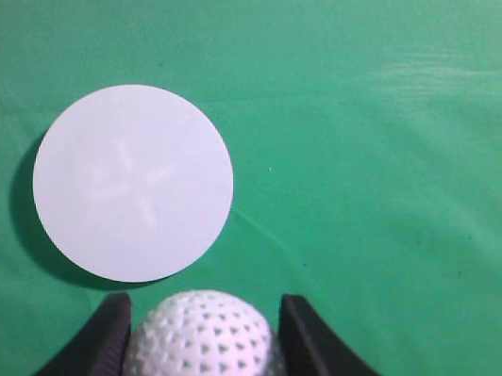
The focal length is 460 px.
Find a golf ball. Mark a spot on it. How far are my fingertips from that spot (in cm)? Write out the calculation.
Where the fingertips would meet: pixel (208, 332), depth ~ 12.0 cm
Golf ball: pixel (206, 369), depth ~ 9.3 cm
Forward = object depth - fingertip depth = 9.3 - 12.0 = -2.7 cm
Right of the fingertips ~ -0.1 cm
Down from the fingertips ~ 0.0 cm
Distance = sqrt(forward**2 + right**2 + down**2) = sqrt((-2.7)**2 + (-0.1)**2 + 0.0**2) = 2.7 cm
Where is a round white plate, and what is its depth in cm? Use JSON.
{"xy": [133, 184], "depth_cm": 28.1}
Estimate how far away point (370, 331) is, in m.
0.279
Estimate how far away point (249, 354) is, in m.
0.097
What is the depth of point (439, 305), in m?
0.277
